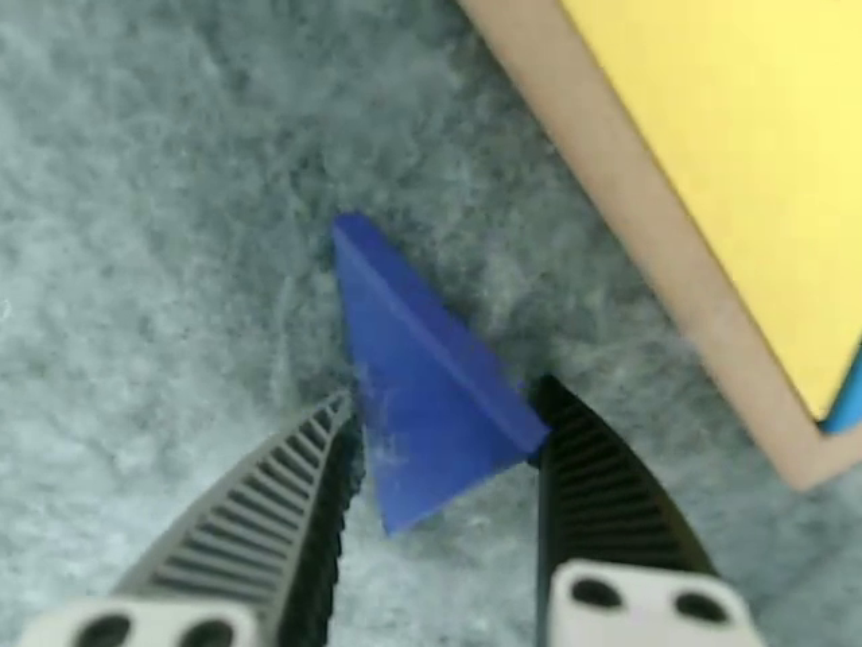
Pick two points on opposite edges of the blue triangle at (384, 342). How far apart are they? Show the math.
True size ~ 4.7 cm
Edges: (335, 260), (470, 487)
Size in the image = sqrt((470 - 335)**2 + (487 - 260)**2) = 264 px
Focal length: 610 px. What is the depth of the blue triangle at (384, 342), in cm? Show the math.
Distance from the camera = focal length * true size / size in the image = 610 * 4.7 / 264 = 10.9 cm
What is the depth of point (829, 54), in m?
0.084
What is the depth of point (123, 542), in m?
0.128
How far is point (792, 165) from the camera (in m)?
0.091
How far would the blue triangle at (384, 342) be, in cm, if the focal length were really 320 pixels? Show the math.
Distance from the camera = focal length * true size / size in the image = 320 * 4.7 / 264 = 5.7 cm
